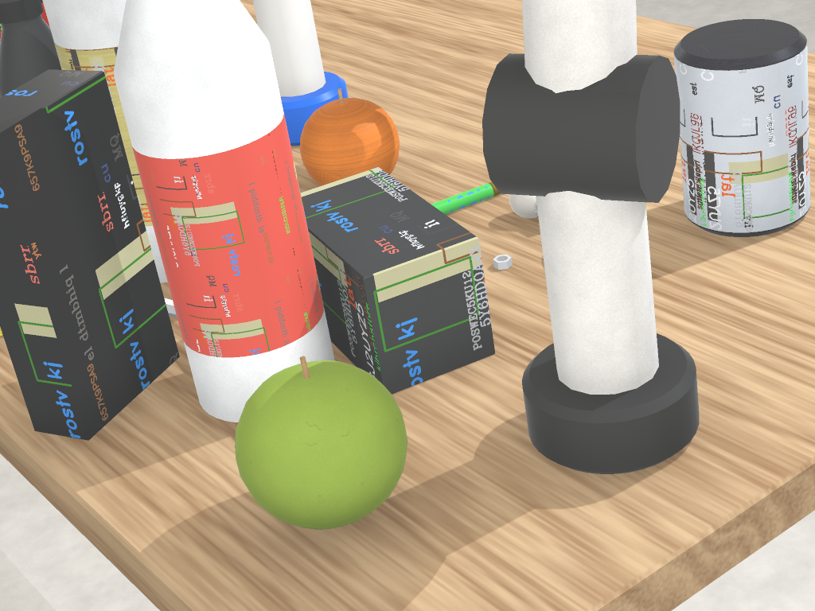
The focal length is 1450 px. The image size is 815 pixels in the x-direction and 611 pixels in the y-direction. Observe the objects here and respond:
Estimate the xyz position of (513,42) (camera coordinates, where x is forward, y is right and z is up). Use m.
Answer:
(1.212, 0.089, 0.220)

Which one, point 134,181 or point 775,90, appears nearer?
point 775,90

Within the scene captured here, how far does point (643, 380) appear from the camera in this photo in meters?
0.662

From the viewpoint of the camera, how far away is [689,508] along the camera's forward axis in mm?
634

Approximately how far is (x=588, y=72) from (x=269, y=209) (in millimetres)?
187

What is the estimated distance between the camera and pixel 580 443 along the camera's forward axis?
0.657 meters

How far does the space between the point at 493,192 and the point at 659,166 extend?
0.336 m

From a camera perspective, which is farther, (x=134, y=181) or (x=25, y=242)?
(x=134, y=181)

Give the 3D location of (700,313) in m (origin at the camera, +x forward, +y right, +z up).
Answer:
(0.779, 0.158, -0.004)

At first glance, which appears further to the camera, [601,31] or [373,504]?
[373,504]

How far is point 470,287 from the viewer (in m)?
0.750

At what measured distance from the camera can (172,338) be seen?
2.675 ft

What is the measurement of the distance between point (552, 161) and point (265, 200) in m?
0.163

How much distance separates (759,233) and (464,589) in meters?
0.335

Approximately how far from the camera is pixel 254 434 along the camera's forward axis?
2.072 feet

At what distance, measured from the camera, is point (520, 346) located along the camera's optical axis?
777 millimetres

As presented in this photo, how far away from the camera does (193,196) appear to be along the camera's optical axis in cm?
69.0
